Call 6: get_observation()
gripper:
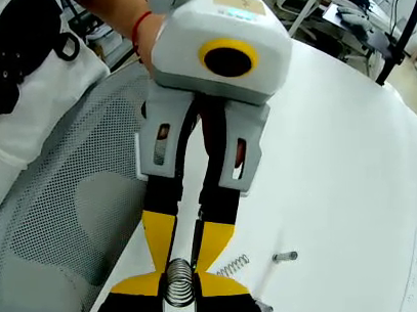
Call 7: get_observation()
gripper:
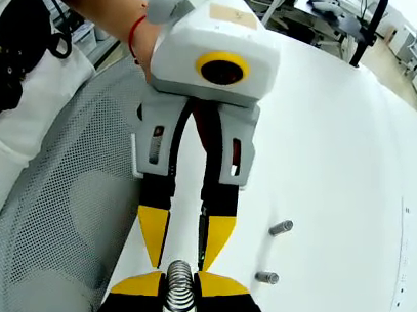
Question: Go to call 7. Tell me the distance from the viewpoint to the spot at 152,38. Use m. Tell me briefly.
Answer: That's 0.162 m.

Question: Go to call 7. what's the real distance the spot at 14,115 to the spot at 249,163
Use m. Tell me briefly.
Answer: 0.203 m

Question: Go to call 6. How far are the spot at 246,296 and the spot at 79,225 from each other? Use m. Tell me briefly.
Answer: About 0.269 m apart.

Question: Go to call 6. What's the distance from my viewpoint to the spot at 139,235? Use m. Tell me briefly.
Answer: Somewhere near 0.291 m.

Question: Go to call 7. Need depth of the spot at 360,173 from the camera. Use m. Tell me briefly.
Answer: I'd estimate 0.390 m.

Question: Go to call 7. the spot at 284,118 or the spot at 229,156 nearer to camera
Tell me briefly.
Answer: The spot at 229,156 is closest.

